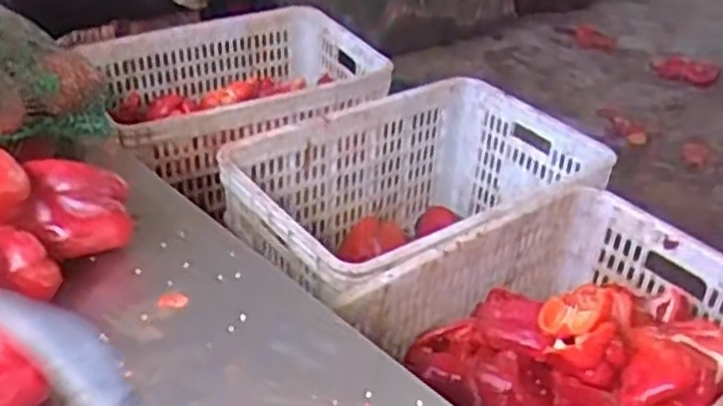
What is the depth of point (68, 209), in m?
0.682
